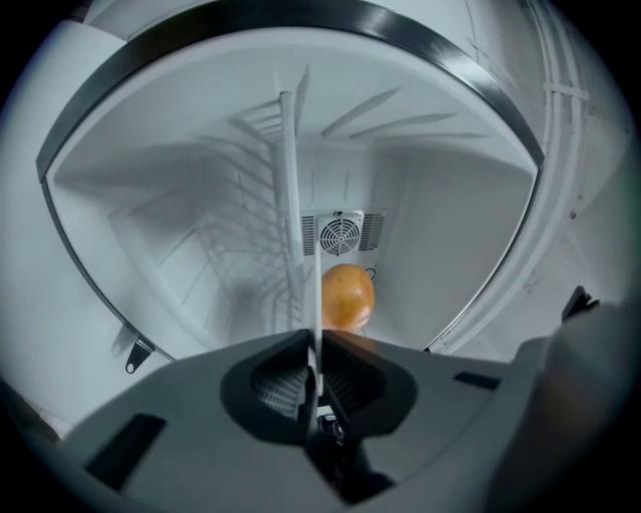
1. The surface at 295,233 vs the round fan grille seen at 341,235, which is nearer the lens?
The surface at 295,233
